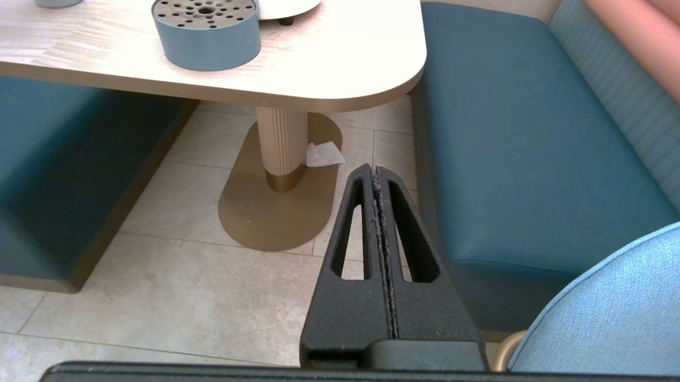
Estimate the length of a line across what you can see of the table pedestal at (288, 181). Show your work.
Real span: about 38.1 cm
Endpoints: (231, 172), (335, 189)
Span in the image = sqrt((335 - 231)^2 + (189 - 172)^2) = 105 px
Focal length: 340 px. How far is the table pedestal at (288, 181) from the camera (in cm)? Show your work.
Depth = focal length * real span / span in the image = 340 * 38.1 / 105 = 123.4 cm
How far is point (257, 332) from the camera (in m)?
0.893
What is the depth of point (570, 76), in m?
1.005
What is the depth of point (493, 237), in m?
0.631
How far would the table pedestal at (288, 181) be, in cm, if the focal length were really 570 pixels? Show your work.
Depth = focal length * real span / span in the image = 570 * 38.1 / 105 = 206.8 cm
